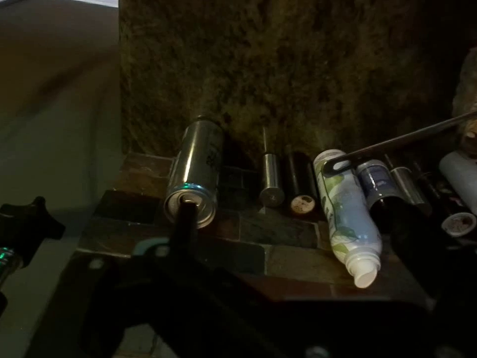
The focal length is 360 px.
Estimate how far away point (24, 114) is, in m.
0.59
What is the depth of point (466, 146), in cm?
44.8
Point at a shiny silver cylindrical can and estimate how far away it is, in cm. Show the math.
Position in the image: (192, 188)
Opposite edges: (171, 168), (218, 177)
Span in pixels = √((218 − 171)² + (177 − 168)²) = 48 px
Actual span ≈ 5.4 cm
Depth = focal length × actual span ÷ span in pixels = 360 × 5.4 ÷ 48 = 40.5 cm
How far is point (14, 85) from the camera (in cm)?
66.6
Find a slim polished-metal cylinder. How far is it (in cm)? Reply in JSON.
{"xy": [272, 194], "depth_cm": 45.9}
